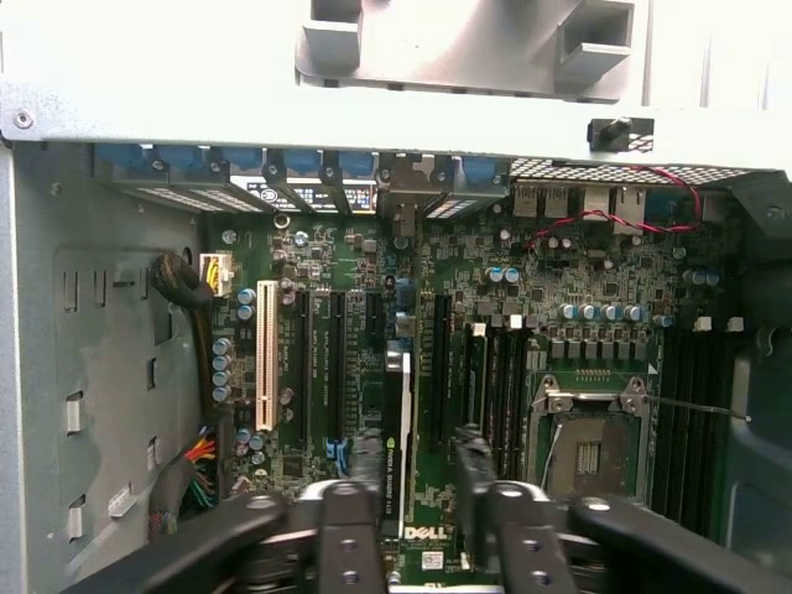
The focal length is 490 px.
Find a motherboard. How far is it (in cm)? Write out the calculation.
Pixel: (515, 324)
Opposite edges: (224, 409), (662, 369)
Apparent size = sqrt((662 - 224)^2 + (409 - 369)^2) = 440 px
Actual size ≈ 26.9 cm
Depth = focal length * actual size / apparent size = 490 * 26.9 / 440 = 30.0 cm
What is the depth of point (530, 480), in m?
0.300
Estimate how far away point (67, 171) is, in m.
0.160
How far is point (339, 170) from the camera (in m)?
0.176
